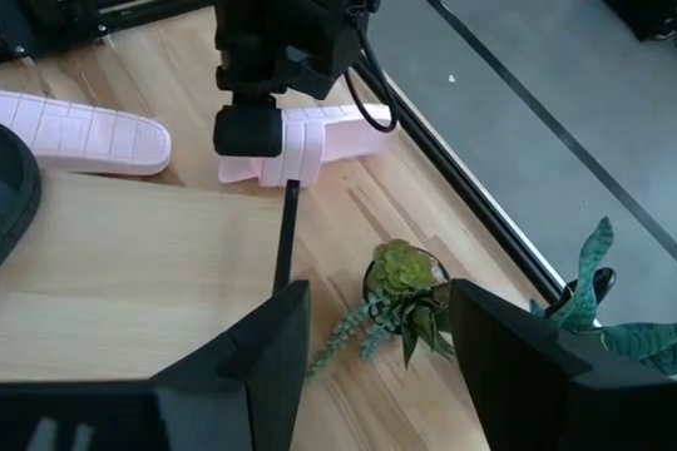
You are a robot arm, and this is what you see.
Question: Which way is the strap-up pink slide at pixel (329, 133) from the fingertips, left or right, and how far?
Answer: 3.3 cm left

Question: Tell me the along-axis distance from the gripper's tips to the strap-up pink slide at pixel (329, 133).
Answer: 44.6 cm

